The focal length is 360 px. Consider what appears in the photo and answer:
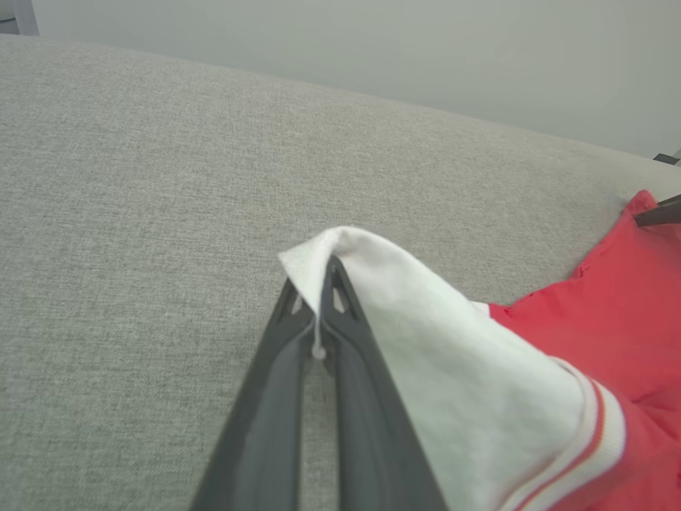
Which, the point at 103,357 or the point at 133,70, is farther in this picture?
the point at 133,70

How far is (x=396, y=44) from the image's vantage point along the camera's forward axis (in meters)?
0.539

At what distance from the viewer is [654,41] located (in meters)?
0.582

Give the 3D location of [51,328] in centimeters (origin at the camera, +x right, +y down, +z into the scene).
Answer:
(-11.3, 2.9, 13.0)

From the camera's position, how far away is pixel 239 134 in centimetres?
23.9

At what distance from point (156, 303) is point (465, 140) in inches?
12.04

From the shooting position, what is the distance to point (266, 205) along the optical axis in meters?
0.203

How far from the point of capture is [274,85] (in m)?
0.317

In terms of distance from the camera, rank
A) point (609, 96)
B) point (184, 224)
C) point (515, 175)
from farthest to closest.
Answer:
1. point (609, 96)
2. point (515, 175)
3. point (184, 224)

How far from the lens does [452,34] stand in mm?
538

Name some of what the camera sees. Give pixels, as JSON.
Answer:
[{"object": "white sleeve", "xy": [421, 328]}]

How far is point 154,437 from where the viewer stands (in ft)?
0.398

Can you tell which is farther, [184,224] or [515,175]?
[515,175]

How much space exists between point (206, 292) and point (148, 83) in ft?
0.646

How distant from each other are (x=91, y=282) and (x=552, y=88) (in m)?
0.732

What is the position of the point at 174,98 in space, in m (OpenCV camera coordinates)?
(-0.122, -0.117, 0.250)

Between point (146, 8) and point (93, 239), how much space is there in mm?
488

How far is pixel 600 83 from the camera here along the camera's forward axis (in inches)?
24.80
